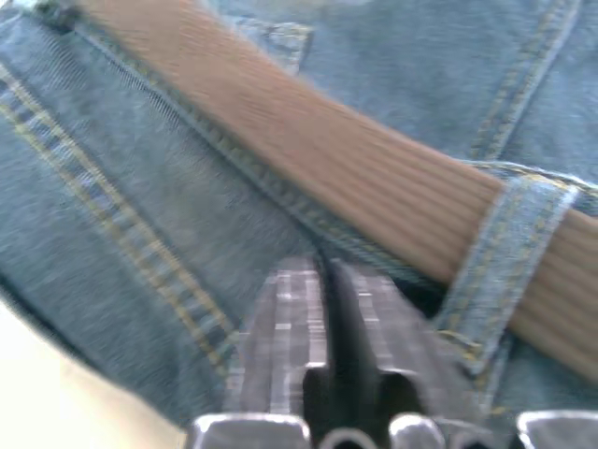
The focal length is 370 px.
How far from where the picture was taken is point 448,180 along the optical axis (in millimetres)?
95

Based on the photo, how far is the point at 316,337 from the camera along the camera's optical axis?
62mm

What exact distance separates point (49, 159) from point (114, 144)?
0.020 m

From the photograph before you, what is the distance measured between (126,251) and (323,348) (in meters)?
0.074

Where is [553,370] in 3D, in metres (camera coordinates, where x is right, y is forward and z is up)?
(0.058, 0.082, -0.033)

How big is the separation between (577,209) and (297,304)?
0.247 ft

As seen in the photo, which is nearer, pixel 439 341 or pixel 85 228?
pixel 439 341

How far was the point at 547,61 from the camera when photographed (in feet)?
0.445

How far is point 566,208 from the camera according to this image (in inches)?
3.30

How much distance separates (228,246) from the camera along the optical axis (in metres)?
0.109

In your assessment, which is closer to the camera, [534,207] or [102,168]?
[534,207]

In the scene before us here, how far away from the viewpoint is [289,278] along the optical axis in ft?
0.259

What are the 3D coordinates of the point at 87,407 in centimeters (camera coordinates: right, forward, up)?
(-6.5, 11.2, -5.7)

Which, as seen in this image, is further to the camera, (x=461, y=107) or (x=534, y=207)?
(x=461, y=107)

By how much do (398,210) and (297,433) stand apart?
0.061 meters

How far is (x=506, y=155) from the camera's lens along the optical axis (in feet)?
0.377

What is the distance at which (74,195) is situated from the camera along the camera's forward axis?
4.44 inches

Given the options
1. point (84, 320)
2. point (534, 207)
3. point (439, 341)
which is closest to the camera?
point (439, 341)

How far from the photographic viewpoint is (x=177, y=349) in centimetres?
10.3

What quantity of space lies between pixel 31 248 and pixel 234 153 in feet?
0.223

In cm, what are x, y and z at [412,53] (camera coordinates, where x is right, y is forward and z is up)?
(4.3, 13.6, 6.4)

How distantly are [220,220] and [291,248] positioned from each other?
24 mm

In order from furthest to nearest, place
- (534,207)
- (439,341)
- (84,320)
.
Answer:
(84,320) → (534,207) → (439,341)
